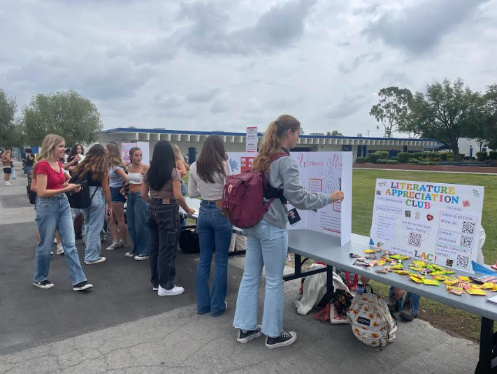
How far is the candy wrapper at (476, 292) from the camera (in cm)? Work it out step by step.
Edge pixels: (466, 291), (486, 292)
Actual size ≈ 12.6 cm
Size in the image = √((486 − 466)² + (292 − 291)²) = 20 px
Focal length ≈ 370 px
Depth = focal length × actual size ÷ size in the image = 370 × 12.6 ÷ 20 = 233.1 cm
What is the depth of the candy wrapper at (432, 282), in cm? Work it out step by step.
Edge pixels: (422, 281), (440, 283)
Actual size ≈ 11.5 cm
Size in the image = √((440 − 422)² + (283 − 281)²) = 18 px
Depth = focal length × actual size ÷ size in the image = 370 × 11.5 ÷ 18 = 236.4 cm
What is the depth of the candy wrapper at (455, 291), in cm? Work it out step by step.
Edge pixels: (446, 288), (464, 292)
Actual size ≈ 11.8 cm
Size in the image = √((464 − 446)² + (292 − 288)²) = 18 px
Depth = focal length × actual size ÷ size in the image = 370 × 11.8 ÷ 18 = 242.6 cm
